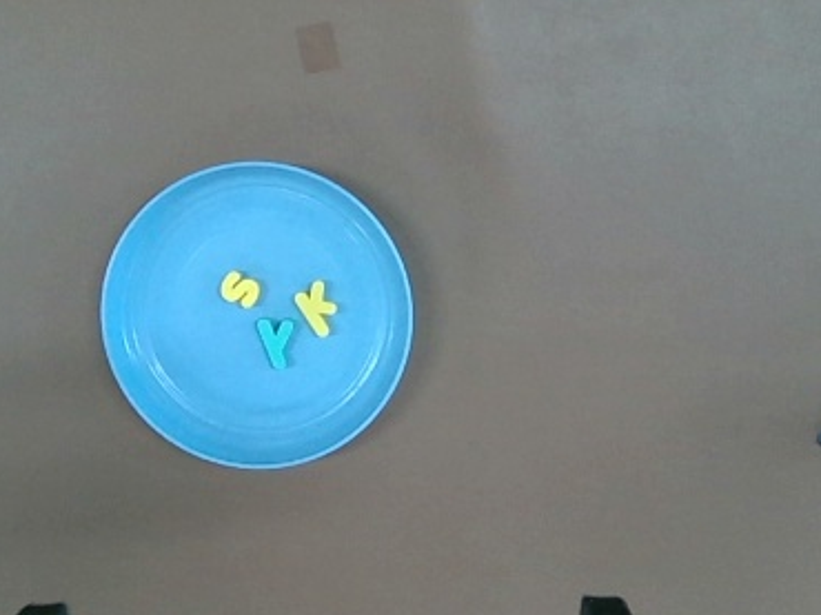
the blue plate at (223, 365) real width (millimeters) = 196
